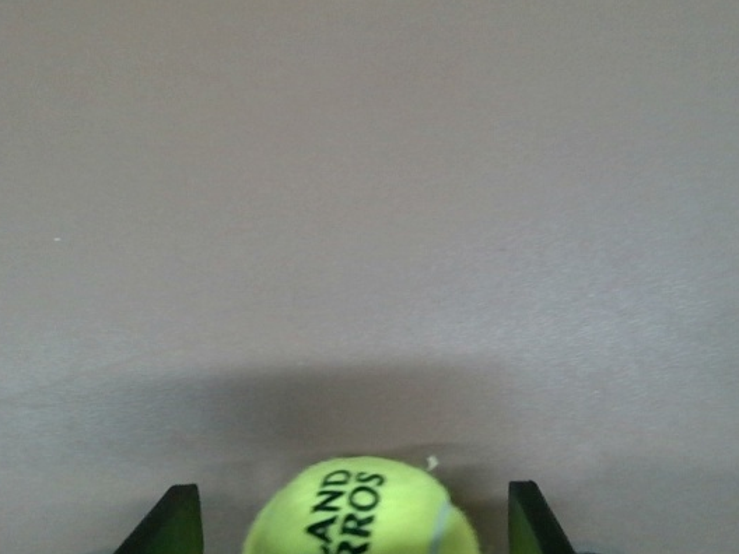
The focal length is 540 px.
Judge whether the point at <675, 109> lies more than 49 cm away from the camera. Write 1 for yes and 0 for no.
0

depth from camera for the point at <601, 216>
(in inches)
8 in.

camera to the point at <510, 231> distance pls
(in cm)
20 cm.

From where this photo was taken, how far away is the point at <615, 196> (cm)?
20 cm.

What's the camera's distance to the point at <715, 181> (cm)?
19 cm.

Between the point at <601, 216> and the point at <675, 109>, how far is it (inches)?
2 in.

